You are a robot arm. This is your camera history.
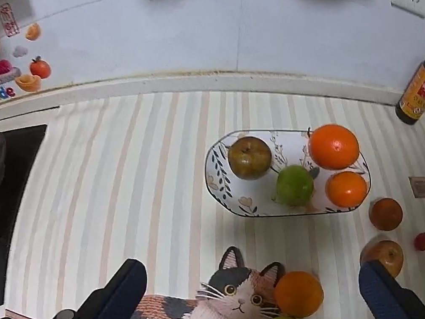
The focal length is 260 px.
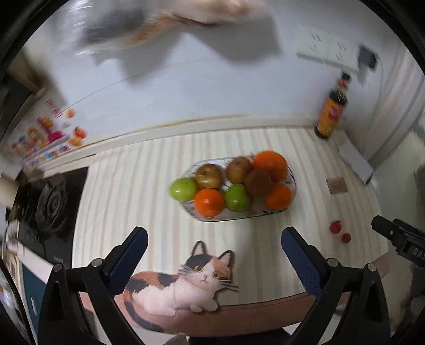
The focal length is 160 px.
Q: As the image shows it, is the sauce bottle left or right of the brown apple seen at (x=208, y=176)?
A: right
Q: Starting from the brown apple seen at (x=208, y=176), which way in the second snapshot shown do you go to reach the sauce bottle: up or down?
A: up
